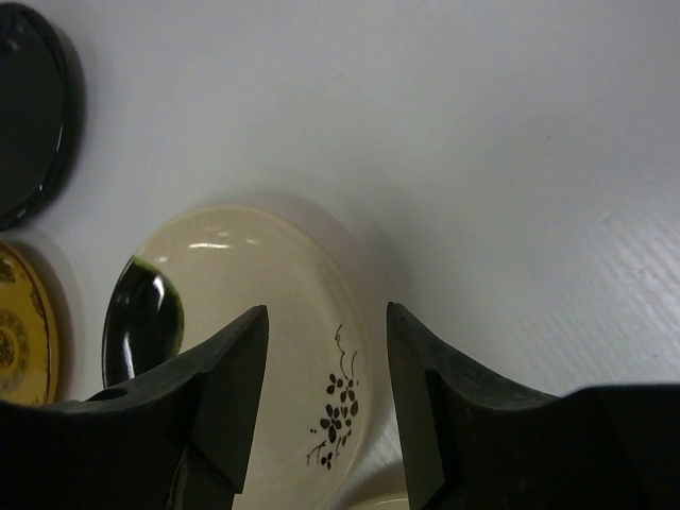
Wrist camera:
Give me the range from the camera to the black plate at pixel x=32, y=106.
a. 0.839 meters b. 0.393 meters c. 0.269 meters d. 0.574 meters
c.
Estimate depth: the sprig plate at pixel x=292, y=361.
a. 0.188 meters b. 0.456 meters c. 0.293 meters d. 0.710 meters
a.
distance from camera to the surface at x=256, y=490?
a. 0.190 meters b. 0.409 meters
a.
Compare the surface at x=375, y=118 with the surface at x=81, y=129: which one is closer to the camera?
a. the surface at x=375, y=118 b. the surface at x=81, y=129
a.
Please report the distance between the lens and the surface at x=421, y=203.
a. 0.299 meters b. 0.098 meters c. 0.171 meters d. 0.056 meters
c.
